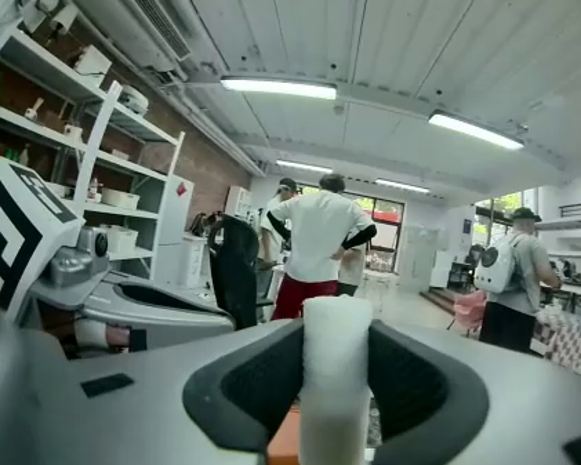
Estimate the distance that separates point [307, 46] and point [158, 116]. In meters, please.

About 2.19 meters

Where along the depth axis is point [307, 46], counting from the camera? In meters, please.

About 1.59 meters

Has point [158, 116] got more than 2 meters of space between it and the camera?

Yes

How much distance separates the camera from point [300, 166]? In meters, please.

About 4.35 meters

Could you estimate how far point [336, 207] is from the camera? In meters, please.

About 1.34 meters

